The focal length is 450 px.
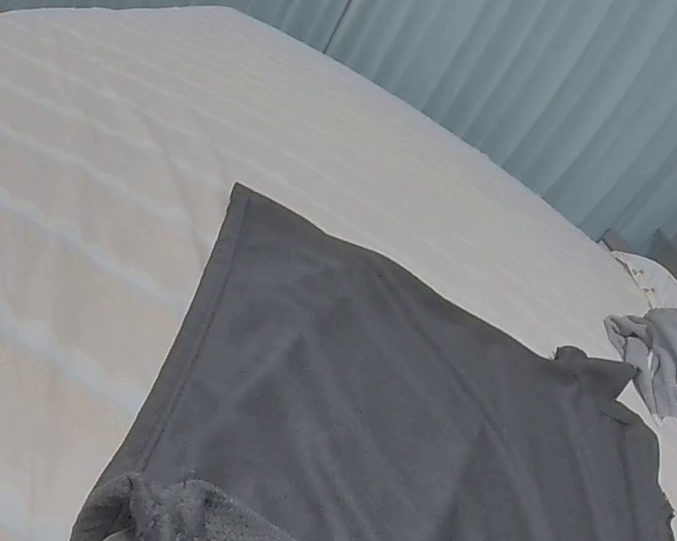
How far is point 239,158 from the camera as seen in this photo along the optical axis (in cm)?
44.6

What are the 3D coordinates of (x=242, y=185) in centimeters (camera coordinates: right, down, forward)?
(-7.7, -7.2, 37.4)

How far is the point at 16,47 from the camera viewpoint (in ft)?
1.302

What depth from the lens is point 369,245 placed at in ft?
1.516

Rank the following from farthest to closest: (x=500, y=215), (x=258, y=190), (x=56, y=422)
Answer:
(x=500, y=215) → (x=258, y=190) → (x=56, y=422)

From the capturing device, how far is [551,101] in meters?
1.658

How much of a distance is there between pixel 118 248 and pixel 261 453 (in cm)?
15.3

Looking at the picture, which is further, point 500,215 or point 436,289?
point 500,215

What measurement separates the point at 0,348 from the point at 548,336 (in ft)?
1.977

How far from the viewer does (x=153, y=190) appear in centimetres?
32.2

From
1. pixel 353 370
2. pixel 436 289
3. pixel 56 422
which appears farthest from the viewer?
pixel 436 289

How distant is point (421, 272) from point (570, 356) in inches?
8.36

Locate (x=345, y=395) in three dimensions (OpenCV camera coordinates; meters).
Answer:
(0.006, 0.074, 0.274)

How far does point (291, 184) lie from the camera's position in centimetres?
46.5

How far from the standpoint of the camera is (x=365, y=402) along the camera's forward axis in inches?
11.06

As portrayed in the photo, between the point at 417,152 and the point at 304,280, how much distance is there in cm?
64.2

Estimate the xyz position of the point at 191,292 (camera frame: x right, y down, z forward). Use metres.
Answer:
(-0.089, 0.013, 0.270)

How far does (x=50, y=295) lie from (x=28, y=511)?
114mm

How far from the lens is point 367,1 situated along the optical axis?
1534 millimetres

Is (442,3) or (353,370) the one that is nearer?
(353,370)

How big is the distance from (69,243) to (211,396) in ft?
0.418

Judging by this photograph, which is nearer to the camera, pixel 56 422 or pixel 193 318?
pixel 56 422

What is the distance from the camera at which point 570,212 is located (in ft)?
6.105
